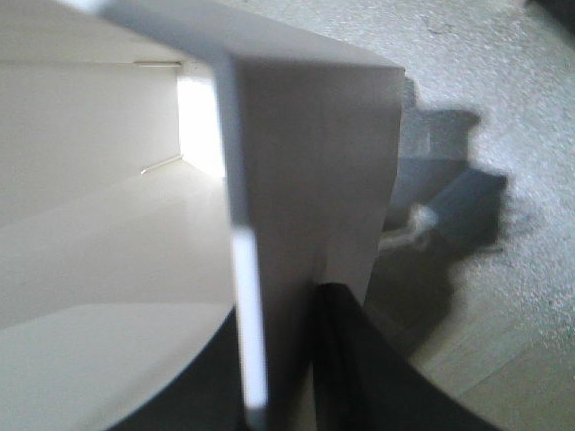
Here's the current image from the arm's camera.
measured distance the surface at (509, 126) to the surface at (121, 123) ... 495 mm
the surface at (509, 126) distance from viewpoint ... 661 mm
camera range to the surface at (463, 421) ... 66 mm
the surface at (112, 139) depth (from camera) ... 477 mm
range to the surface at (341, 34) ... 776 mm
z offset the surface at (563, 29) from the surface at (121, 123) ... 174 mm
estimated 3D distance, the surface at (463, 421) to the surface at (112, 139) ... 464 mm
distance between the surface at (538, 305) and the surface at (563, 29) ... 378 mm
